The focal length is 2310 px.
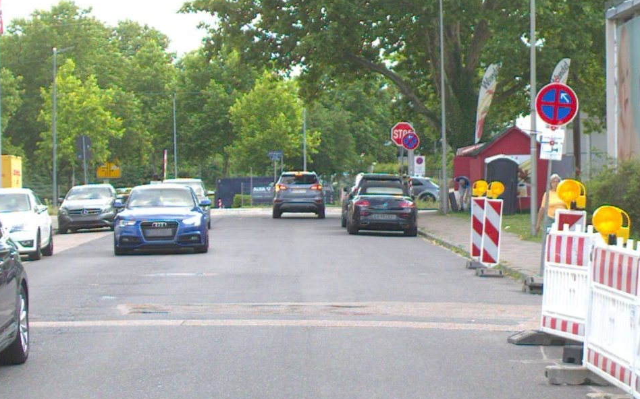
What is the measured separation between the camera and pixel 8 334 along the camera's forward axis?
55.1 ft

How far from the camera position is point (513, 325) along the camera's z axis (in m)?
24.9

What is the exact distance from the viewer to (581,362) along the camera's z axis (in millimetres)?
19517

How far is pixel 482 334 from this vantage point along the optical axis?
23.1 meters

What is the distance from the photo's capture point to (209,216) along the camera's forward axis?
152ft

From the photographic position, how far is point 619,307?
1686cm

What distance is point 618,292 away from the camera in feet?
56.2
